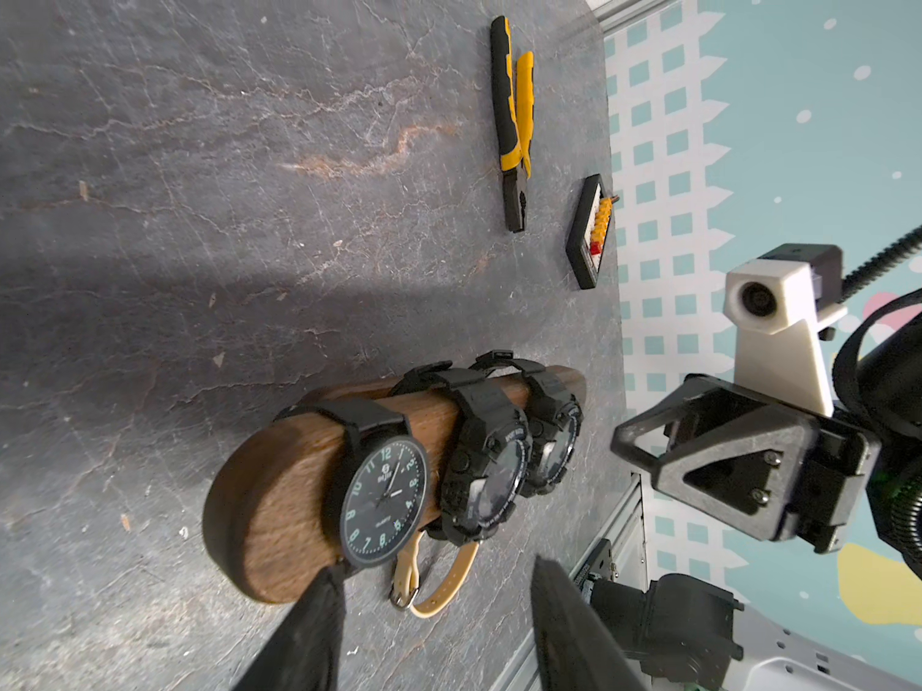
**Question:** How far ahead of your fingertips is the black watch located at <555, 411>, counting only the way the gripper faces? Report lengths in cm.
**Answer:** Around 11.2cm forward.

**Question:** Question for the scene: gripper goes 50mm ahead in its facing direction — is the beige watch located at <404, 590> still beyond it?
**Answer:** Yes.

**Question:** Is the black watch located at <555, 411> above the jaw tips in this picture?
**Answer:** Yes.

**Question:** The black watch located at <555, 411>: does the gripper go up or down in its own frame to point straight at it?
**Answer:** Move down.

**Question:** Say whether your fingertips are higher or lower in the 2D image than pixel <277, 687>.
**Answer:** The fingertips are higher in the 2D image.

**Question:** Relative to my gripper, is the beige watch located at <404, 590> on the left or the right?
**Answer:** Left for the beige watch located at <404, 590>.

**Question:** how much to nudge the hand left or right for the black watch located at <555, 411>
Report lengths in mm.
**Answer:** Something like 61mm right.

